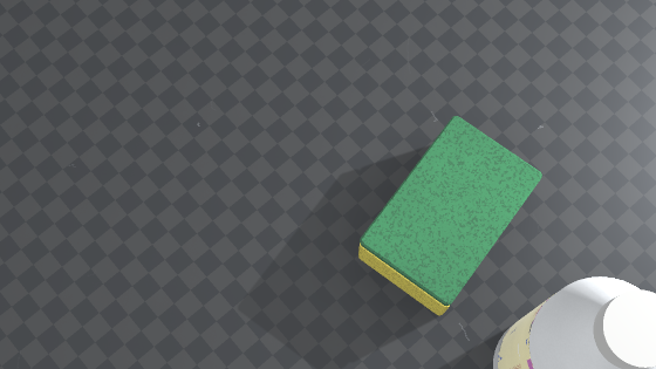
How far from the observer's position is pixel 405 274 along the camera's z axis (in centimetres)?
45.7

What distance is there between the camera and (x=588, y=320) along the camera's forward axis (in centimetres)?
35.3

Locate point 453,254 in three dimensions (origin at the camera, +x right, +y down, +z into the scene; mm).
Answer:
(67, 37, 459)

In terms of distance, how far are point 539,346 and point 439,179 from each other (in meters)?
0.125

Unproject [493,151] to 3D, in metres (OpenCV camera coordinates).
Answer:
(0.091, -0.018, 0.477)

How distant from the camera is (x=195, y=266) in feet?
1.633

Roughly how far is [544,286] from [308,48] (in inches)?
7.88

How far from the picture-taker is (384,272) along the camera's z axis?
48.3 cm

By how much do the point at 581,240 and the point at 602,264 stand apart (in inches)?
0.70

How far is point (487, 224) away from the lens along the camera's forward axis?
0.464 m

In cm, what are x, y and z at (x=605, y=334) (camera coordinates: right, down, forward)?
(10.6, 5.7, 33.1)

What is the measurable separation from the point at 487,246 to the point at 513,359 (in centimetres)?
6.4

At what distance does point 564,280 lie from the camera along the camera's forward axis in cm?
49.4

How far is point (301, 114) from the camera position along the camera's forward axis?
1.724 feet

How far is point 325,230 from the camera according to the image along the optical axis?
1.653ft

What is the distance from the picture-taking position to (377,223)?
46.5 centimetres

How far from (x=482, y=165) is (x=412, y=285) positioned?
7.5 cm
